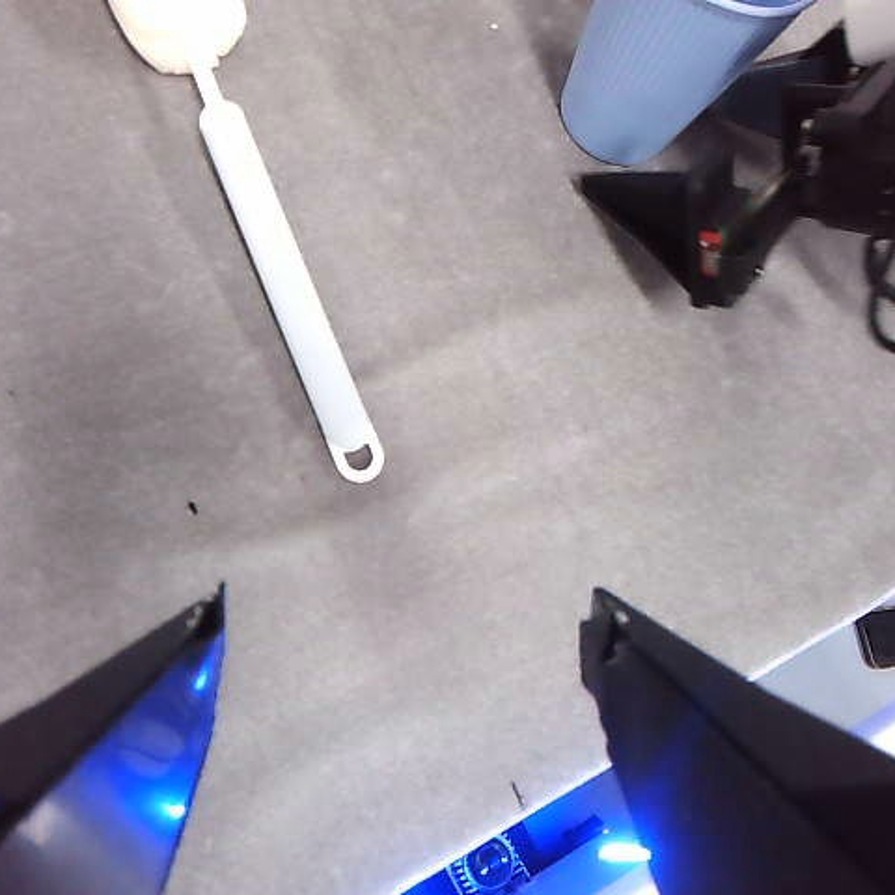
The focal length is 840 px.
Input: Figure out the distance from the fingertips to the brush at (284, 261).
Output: That's about 23.1 cm.
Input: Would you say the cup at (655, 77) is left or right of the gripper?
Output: My answer: right.
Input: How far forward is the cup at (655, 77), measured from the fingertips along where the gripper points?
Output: Close to 28.2 cm.
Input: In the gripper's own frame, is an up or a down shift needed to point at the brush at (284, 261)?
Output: It's up.
